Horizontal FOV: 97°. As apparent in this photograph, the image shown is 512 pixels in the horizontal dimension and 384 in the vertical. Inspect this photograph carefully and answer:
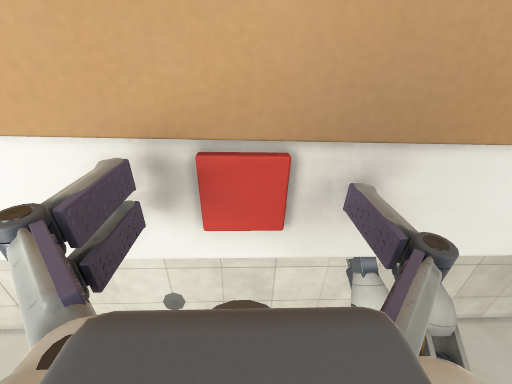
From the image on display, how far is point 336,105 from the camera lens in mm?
120

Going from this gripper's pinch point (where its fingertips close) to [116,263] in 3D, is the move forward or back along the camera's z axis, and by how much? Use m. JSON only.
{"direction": "back", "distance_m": 0.023}

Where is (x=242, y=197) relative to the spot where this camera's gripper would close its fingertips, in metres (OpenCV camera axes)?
(-0.002, 0.002, 0.008)

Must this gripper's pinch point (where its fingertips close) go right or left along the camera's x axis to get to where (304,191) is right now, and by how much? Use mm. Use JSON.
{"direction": "right", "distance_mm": 39}

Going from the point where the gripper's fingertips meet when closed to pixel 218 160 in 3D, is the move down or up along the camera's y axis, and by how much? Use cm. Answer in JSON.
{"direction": "up", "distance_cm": 2.0}

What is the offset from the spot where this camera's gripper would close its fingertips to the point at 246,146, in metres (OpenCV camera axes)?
(0.001, -0.029, 0.000)

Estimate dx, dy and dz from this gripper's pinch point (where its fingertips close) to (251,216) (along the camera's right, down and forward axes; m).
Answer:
(0.004, 0.014, 0.016)

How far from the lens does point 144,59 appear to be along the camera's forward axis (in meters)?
0.106

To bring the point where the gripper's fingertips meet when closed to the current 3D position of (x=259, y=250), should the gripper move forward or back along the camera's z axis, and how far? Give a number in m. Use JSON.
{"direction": "forward", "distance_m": 0.042}

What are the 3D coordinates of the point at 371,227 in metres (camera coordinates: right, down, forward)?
(0.056, 0.017, 0.109)

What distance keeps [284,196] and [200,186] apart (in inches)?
2.04

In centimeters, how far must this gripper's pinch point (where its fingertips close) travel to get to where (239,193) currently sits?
0.8

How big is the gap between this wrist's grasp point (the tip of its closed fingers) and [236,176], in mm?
12

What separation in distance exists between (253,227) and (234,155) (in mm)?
52

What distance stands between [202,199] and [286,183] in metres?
0.053

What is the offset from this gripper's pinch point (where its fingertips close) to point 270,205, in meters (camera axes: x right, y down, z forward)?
(0.016, 0.007, 0.012)

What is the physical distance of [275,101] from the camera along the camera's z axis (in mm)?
117

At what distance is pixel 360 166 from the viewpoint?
0.143 meters

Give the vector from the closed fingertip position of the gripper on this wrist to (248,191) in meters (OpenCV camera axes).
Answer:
(0.002, -0.002, 0.006)

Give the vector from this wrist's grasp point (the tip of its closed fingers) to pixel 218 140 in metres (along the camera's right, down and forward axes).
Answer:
(-0.015, -0.032, -0.002)
